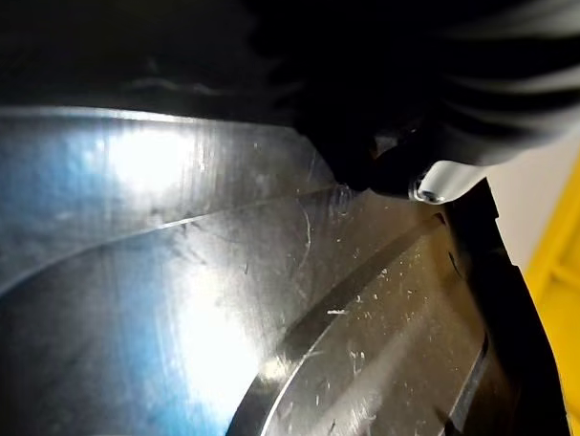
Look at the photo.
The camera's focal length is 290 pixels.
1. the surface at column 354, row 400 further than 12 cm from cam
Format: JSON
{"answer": false}
